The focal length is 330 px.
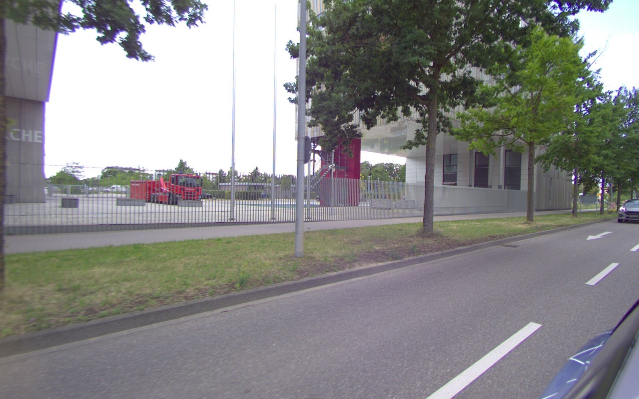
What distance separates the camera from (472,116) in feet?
57.2

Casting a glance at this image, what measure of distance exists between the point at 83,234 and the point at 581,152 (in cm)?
2884

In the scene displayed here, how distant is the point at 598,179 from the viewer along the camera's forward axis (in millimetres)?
35246

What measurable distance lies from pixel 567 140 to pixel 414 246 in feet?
65.6

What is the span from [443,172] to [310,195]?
34994 millimetres

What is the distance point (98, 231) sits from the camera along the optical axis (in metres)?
10.6

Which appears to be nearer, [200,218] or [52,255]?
[52,255]

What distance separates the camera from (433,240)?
9.89 metres

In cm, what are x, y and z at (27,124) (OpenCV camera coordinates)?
(-2009, -477, 2304)

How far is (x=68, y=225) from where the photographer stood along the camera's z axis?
10113 millimetres

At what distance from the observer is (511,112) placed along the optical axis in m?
14.9

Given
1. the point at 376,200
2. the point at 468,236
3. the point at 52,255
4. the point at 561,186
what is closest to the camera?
the point at 52,255

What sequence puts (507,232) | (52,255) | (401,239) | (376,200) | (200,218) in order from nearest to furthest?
(52,255) → (401,239) → (507,232) → (200,218) → (376,200)

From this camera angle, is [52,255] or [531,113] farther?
[531,113]

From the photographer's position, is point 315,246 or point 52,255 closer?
point 52,255

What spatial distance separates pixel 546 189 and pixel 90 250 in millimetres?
46578

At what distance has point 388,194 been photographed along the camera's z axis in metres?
20.1

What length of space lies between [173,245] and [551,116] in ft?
58.8

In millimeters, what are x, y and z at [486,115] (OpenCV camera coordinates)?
(8240, -3723, 15881)

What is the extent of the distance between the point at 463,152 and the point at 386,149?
35.7ft

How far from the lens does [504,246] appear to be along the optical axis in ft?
34.2

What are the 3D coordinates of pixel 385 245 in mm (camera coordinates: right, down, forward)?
(1908, 1315, 9002)

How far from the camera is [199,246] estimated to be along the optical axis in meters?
8.41
